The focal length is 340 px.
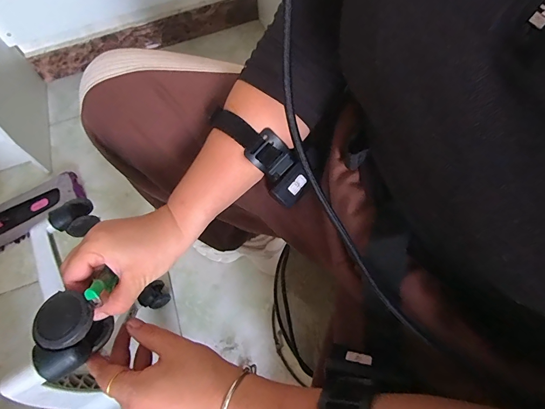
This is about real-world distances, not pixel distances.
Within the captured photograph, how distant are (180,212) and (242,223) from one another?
18.1cm

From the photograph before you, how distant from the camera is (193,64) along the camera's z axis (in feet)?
1.31

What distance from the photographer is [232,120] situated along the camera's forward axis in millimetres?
346

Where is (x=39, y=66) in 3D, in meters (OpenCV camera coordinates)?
(-0.730, -0.434, 1.076)

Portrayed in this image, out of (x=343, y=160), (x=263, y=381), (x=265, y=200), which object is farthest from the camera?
(x=265, y=200)

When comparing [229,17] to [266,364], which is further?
[229,17]

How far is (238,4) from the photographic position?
1.16 metres

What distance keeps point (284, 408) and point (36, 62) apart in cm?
125.1

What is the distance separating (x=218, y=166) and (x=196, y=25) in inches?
39.94

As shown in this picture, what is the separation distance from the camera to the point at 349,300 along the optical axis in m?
0.33

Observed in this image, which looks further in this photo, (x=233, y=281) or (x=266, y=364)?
(x=233, y=281)

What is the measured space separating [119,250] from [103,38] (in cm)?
102.9

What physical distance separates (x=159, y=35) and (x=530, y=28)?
1.21m

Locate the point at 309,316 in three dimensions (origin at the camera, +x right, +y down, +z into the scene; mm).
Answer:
(52, 156, 478)

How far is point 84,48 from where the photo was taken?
108.3 cm

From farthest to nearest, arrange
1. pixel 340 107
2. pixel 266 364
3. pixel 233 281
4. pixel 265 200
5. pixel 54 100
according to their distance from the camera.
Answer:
pixel 54 100 → pixel 233 281 → pixel 266 364 → pixel 265 200 → pixel 340 107

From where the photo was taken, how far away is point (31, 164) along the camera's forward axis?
965 millimetres

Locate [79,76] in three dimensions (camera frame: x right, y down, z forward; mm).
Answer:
(-636, -421, 1129)

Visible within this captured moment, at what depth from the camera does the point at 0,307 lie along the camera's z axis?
0.79 meters

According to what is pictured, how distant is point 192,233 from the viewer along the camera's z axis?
0.33 metres

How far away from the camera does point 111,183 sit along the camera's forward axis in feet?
3.05

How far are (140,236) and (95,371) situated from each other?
4.65 inches

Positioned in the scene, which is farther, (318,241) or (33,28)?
(33,28)
